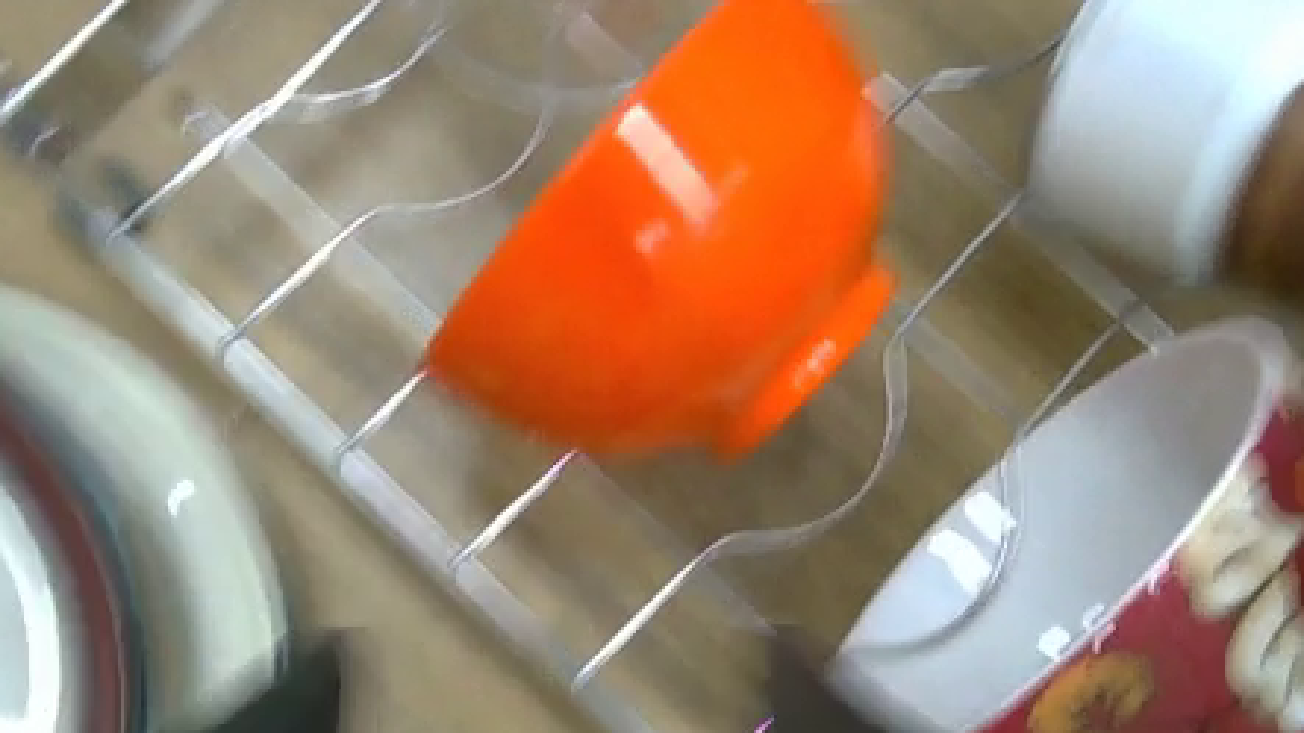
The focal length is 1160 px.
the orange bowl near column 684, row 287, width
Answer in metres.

Approximately 0.085 metres.

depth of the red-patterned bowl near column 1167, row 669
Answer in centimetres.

Approximately 17.6 centimetres.

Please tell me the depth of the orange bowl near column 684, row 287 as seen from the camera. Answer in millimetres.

Approximately 198 millimetres.

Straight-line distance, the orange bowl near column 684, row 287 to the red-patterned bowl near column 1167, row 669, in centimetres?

Approximately 9.8 centimetres.

